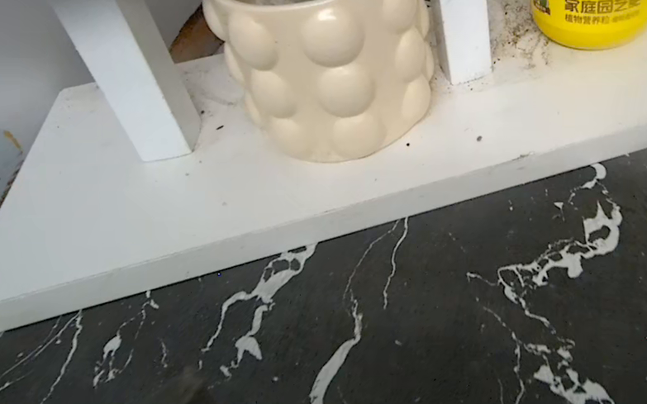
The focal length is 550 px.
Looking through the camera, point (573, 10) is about 26 centimetres away.
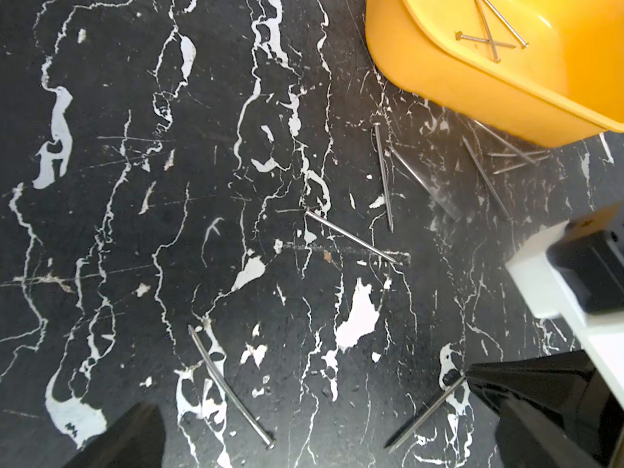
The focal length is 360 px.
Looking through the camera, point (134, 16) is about 21 centimetres away.
